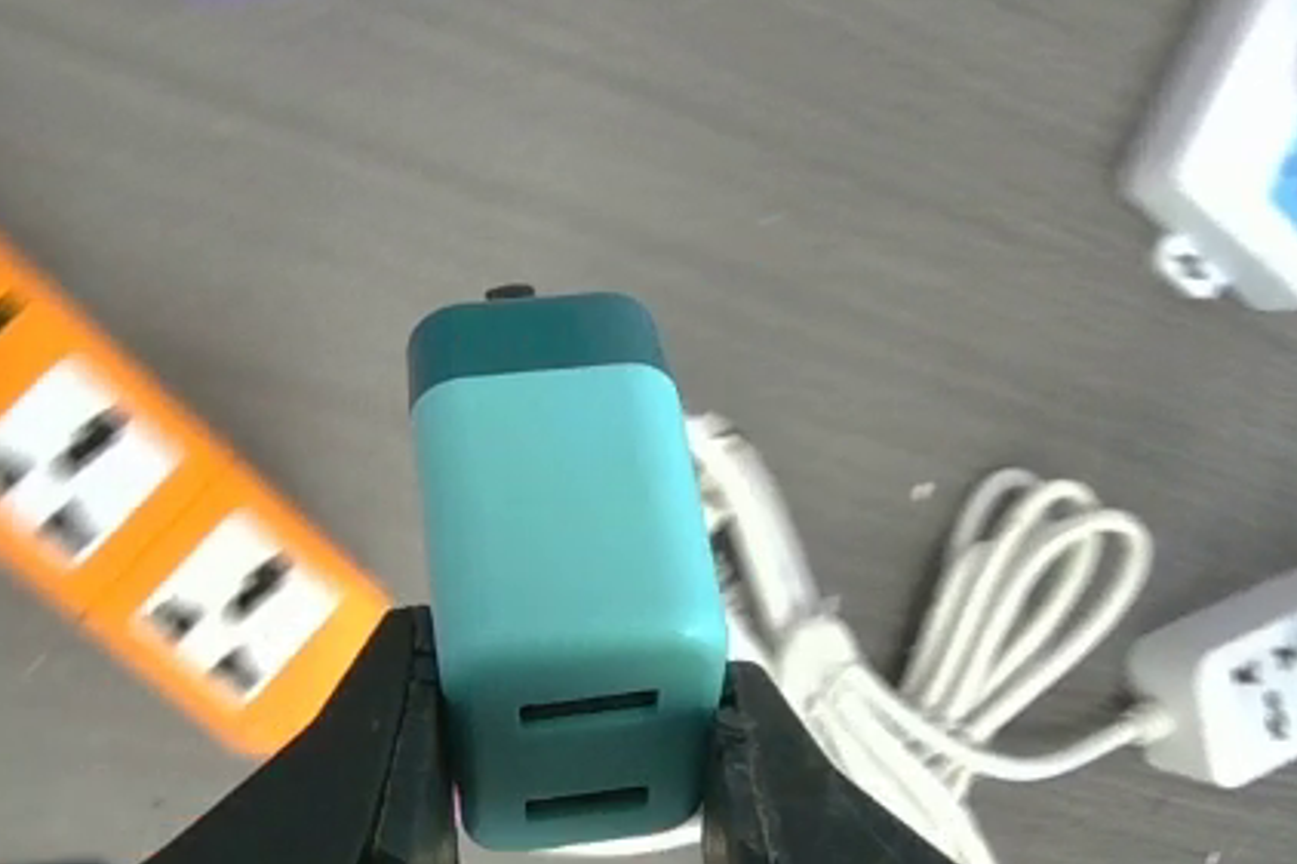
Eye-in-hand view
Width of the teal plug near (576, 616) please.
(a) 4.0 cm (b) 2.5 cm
b
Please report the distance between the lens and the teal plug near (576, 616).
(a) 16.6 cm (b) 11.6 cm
b
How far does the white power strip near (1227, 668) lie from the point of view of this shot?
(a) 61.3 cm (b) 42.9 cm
b
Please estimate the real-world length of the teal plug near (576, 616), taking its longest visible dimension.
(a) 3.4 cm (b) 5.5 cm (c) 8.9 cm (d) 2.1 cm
b
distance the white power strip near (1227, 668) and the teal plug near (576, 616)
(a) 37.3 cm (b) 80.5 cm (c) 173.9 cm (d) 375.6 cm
a
